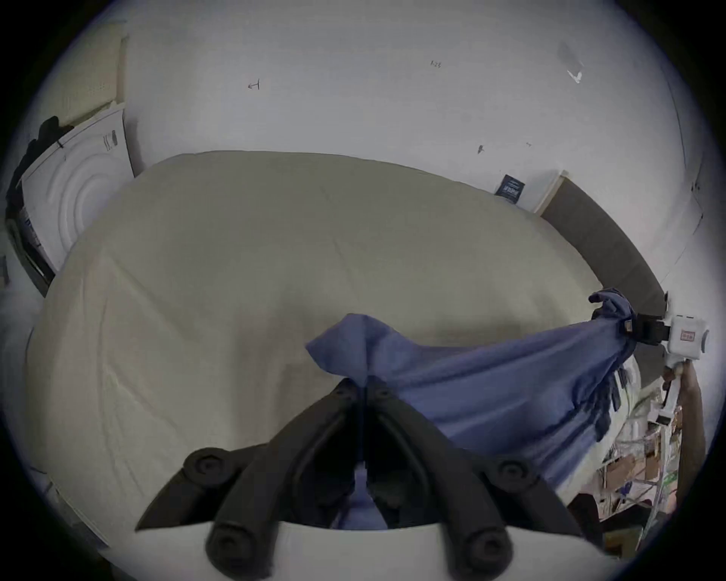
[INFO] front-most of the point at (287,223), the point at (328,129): The point at (287,223)
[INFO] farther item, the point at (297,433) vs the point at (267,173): The point at (267,173)
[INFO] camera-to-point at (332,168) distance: 632 mm
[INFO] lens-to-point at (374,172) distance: 670 mm
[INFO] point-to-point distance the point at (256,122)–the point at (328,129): 289 mm
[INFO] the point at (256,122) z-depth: 590 mm
